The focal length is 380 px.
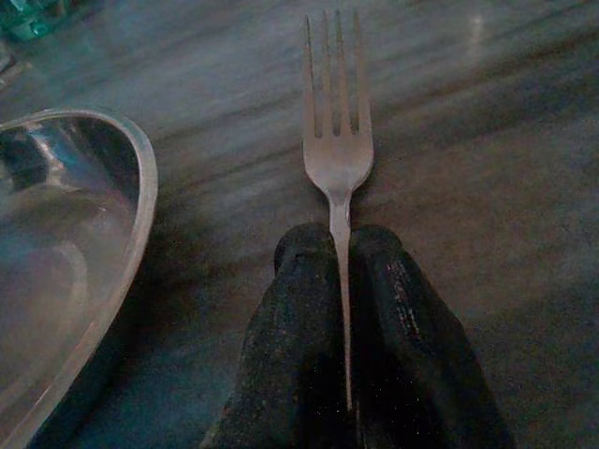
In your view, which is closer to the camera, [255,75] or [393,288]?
[393,288]

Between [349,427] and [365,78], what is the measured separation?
4.73 inches

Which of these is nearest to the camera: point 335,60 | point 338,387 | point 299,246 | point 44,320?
point 338,387

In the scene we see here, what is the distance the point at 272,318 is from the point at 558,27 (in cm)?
15.1

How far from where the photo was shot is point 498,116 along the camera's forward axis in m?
0.120

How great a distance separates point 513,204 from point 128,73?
21.4cm

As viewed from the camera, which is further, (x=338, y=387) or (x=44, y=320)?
(x=44, y=320)

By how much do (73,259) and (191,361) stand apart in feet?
0.214

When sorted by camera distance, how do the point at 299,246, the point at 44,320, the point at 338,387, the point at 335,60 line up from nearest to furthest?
1. the point at 338,387
2. the point at 299,246
3. the point at 44,320
4. the point at 335,60

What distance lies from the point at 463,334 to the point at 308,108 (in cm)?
9.9

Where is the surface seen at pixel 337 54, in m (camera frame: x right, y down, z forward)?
(0.016, -0.069, 0.158)

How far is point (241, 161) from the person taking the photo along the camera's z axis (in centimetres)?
13.8

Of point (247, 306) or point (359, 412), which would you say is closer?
point (359, 412)

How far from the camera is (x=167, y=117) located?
0.576 ft

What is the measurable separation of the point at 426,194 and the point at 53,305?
0.118 meters

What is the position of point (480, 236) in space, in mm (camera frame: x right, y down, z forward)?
(45, 4, 95)

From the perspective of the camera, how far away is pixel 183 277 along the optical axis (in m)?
0.112

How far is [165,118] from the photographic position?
0.175 meters

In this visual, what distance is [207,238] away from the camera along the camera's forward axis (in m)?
0.119

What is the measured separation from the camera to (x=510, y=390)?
0.234 feet

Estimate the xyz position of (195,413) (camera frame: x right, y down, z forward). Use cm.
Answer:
(-2.3, 4.3, 8.5)

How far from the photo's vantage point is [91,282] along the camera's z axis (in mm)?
120

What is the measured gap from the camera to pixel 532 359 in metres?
0.074
